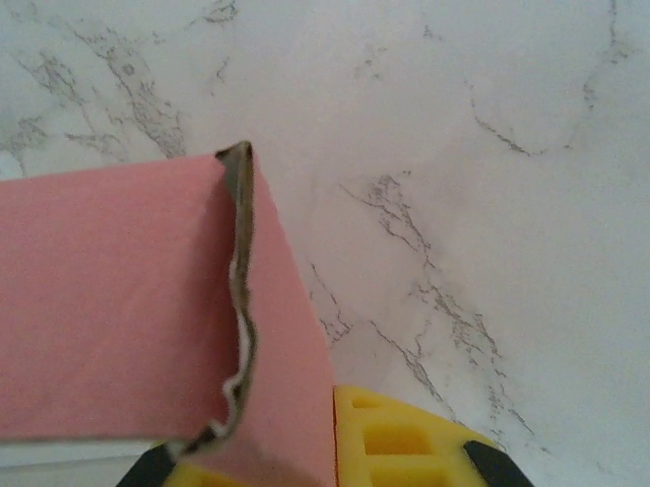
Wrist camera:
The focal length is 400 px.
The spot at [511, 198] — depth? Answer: 11.7 cm.
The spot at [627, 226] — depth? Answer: 10.9 cm.
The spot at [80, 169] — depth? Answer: 16.6 cm.
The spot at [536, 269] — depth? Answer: 11.7 cm.
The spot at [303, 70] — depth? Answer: 13.2 cm.
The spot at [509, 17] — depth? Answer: 11.2 cm.
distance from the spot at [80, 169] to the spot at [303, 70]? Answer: 10.4 cm.
